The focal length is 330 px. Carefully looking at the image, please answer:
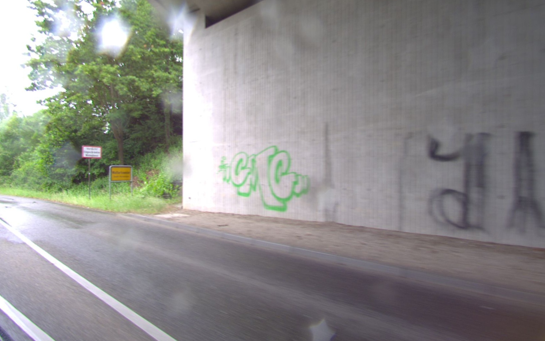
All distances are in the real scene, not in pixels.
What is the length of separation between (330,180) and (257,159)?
104 inches

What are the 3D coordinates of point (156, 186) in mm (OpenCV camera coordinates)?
(-5693, 755, 16055)

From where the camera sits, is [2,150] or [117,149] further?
[2,150]

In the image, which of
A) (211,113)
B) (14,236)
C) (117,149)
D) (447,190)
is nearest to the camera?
(447,190)

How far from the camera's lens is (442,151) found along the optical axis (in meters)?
6.70

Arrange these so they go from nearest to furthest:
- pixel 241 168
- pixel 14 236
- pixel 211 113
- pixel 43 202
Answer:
1. pixel 14 236
2. pixel 241 168
3. pixel 211 113
4. pixel 43 202

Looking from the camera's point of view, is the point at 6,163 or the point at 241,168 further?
the point at 6,163

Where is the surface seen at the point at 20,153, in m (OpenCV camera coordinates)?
(-24.32, -1.60, 31.24)

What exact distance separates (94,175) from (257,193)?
17.7m

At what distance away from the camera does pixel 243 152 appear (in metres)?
10.6

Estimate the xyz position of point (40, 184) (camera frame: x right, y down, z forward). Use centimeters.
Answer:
(-1840, 104, 2571)

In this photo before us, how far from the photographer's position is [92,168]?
75.4ft

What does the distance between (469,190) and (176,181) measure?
13.7 meters

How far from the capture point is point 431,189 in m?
6.79

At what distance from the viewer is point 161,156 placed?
22417 mm

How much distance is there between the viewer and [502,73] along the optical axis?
19.8ft

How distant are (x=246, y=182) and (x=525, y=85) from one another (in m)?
7.16

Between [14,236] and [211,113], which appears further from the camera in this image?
[211,113]

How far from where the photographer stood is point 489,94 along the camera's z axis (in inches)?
241

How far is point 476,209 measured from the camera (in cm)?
631

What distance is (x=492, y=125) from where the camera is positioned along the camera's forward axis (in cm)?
610

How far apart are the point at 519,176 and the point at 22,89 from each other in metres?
22.7

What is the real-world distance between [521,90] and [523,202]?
6.09 ft
